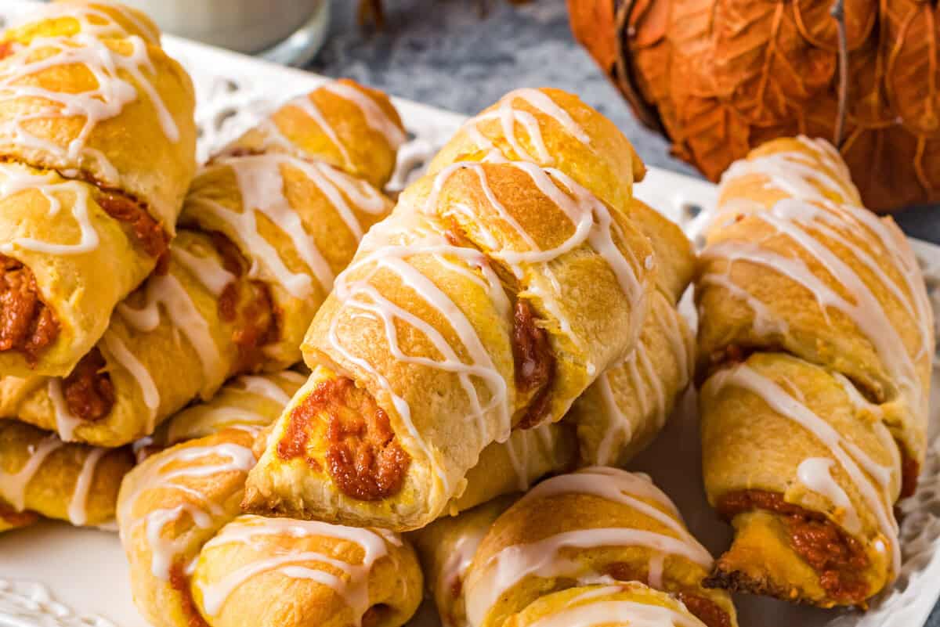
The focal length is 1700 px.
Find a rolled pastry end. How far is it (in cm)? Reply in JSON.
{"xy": [334, 458], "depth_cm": 30.3}
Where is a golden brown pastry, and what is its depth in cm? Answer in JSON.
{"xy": [808, 377], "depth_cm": 36.3}
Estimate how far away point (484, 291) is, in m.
0.317
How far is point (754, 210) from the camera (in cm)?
39.6
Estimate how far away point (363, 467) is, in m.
0.302
